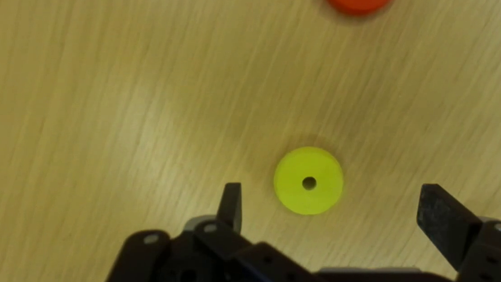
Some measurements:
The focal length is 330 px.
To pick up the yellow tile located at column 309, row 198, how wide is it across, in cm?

3.6 cm

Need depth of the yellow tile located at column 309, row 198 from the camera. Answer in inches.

6.9 in

